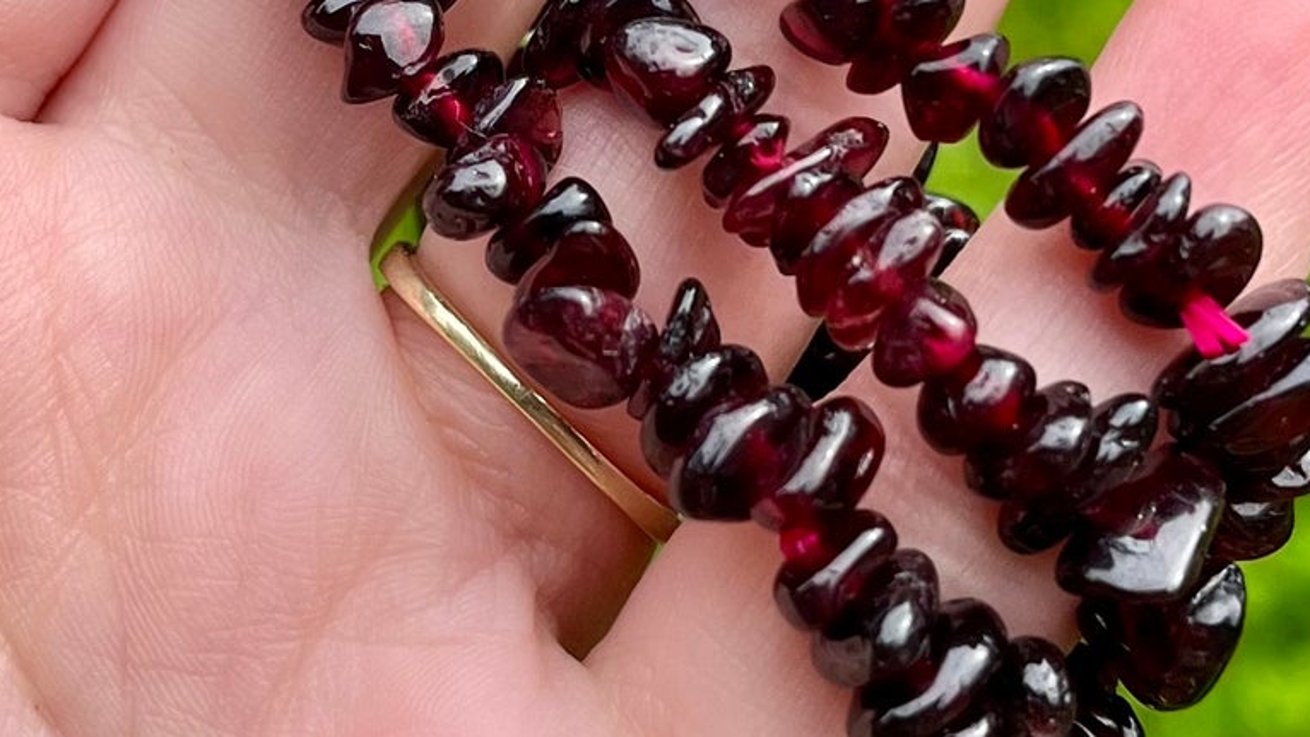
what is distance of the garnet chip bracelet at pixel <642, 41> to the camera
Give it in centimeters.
About 15.1 cm.
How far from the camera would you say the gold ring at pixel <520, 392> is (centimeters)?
About 15.4 cm.
